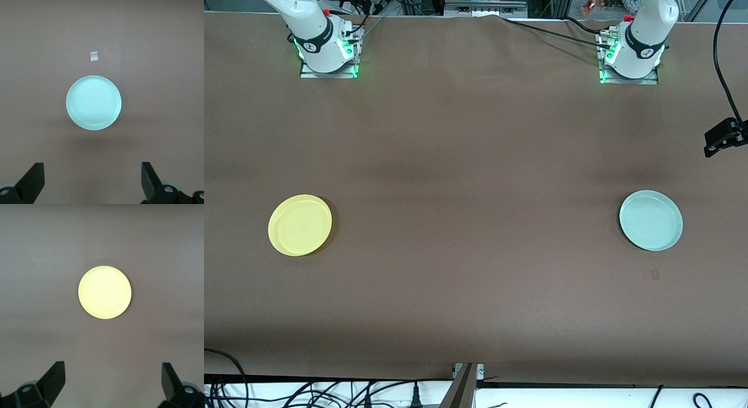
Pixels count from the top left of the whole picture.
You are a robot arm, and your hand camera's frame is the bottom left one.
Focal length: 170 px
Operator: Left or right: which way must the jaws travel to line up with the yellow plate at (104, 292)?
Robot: Left, I think.
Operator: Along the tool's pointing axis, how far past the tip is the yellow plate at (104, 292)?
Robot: 43.4 centimeters in the pointing direction.
